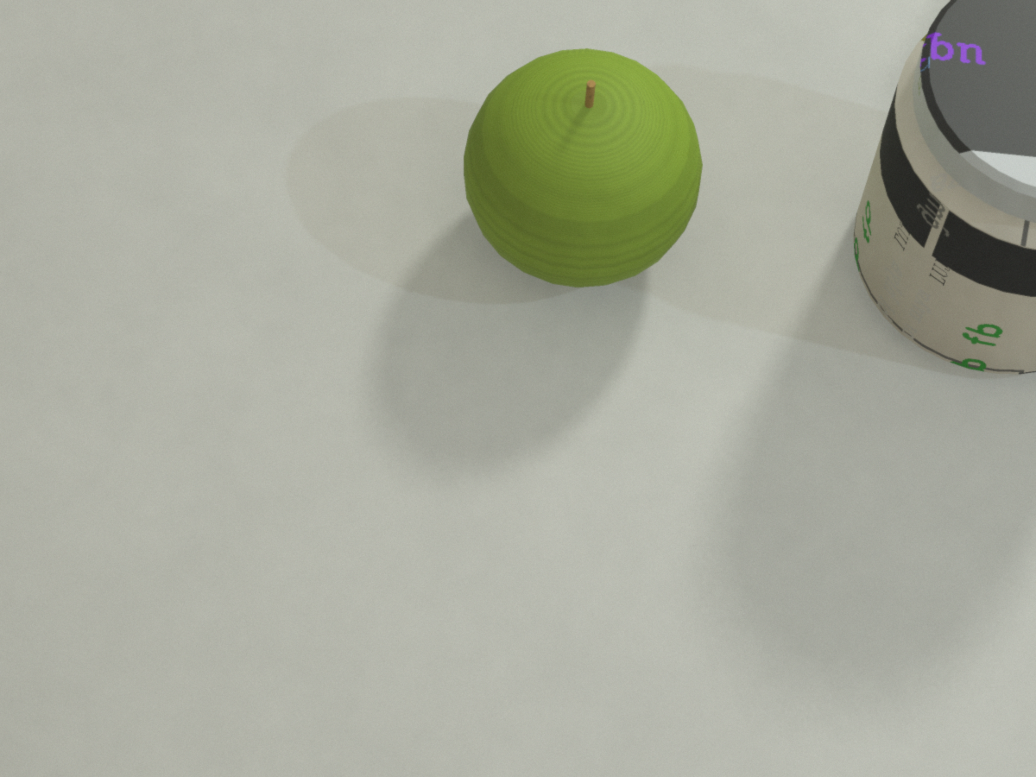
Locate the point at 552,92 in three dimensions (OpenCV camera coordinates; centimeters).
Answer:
(1.0, -8.6, 61.8)

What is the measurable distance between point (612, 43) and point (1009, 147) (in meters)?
0.173

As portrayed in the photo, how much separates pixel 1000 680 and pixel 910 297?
115 millimetres

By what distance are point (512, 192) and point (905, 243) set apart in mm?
115

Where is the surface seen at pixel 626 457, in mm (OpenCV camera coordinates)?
(32, 21, 636)

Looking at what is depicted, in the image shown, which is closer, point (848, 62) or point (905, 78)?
point (905, 78)

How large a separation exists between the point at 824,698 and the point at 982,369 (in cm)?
11.6

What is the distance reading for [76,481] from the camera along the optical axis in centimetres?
62.7

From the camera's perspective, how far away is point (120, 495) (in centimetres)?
62.5

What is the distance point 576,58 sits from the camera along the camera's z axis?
24.73 inches

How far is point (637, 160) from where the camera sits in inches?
24.10

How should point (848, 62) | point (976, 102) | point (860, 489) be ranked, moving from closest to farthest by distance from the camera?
1. point (976, 102)
2. point (860, 489)
3. point (848, 62)

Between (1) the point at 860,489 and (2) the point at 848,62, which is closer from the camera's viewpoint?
(1) the point at 860,489

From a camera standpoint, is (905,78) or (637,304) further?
(637,304)

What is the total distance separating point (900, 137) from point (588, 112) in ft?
0.291

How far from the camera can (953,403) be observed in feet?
2.125

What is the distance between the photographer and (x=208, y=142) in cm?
68.4

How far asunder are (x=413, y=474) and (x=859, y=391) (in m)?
0.138

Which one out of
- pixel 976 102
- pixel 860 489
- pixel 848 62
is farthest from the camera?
pixel 848 62

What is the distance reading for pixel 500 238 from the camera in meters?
0.630

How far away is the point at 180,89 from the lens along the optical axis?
2.274ft

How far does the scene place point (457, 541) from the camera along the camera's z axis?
2.038 ft

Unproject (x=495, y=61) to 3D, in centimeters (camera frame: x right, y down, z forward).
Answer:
(-0.8, -10.7, 70.2)
